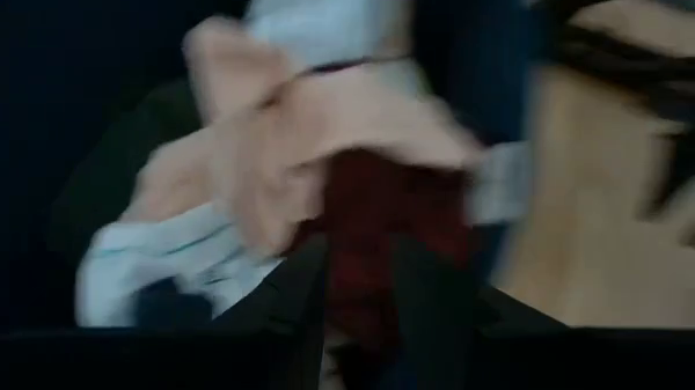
Must the end effector translate rightward to align with the dark red garment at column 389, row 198? Yes or no? Answer: yes
How far in front of the tool tip does the dark red garment sit along the tool axis, ignoring sideways offset? Answer: 3.5 in
